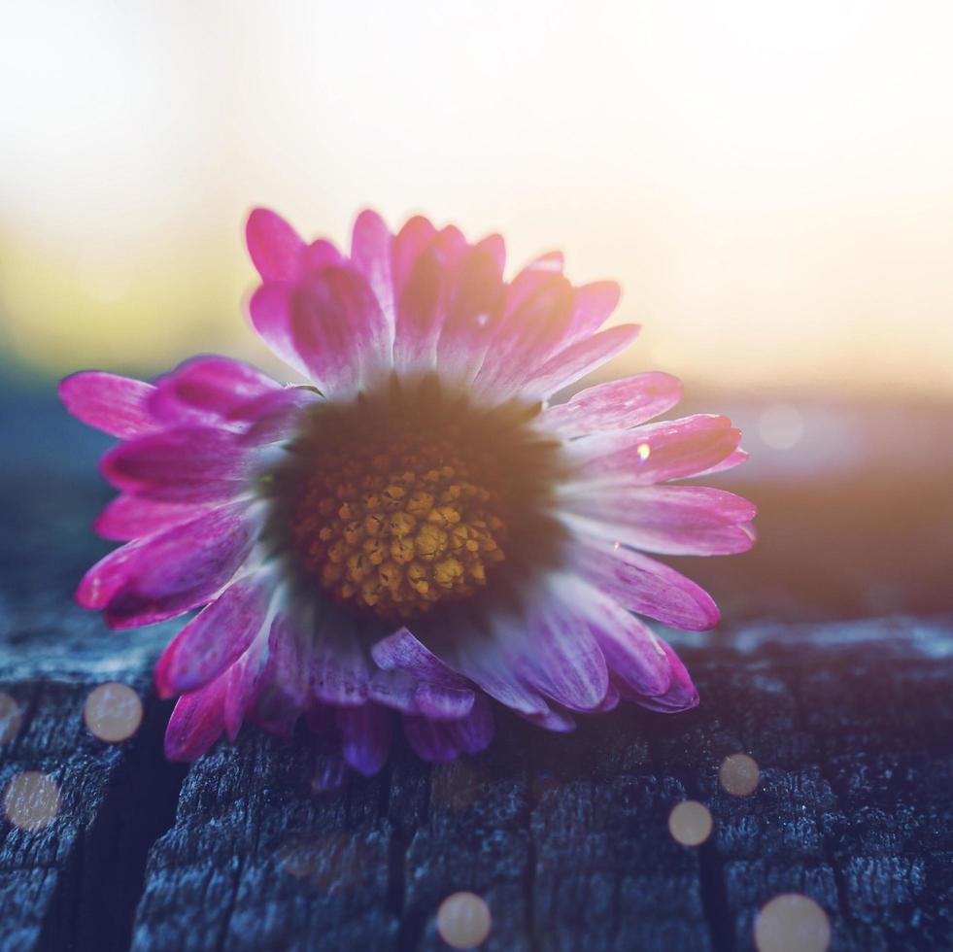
[request] Grasp planning: width of the daisy flower? Answer in m. Just the number.
[reply] 0.023
[request] distance from the daisy flower at pixel [405, 505] to the purple petal at pixel [645, 585]? Answer in m. Just the number.
[reply] 0.009
[request] Depth estimate for the pink petal at pixel [666, 519], please. Answer in m. Just the number.
[reply] 0.048
[request] Determine the distance from the pink petal at pixel [666, 519] to the flower disc florets at pixel [411, 499]. Answer in m. Just the number.
[reply] 0.009
